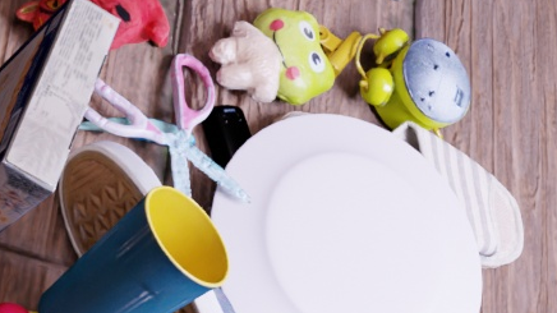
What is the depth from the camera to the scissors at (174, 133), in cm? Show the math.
Opposite edges: (94, 84), (247, 201)
Physical span across the view ~ 15.2 cm
Span in pixels = sqrt((247 - 94)**2 + (201 - 84)**2) = 193 px
Focal length ~ 1170 px
Distance = focal length * physical span / span in pixels = 1170 * 15.2 / 193 = 92.1 cm
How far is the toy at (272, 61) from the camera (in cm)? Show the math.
Opposite edges: (208, 55), (328, 55)
Physical span across the view ~ 10.3 cm
Span in pixels = 328 - 208 = 120 px
Distance = focal length * physical span / span in pixels = 1170 * 10.3 / 120 = 100.4 cm
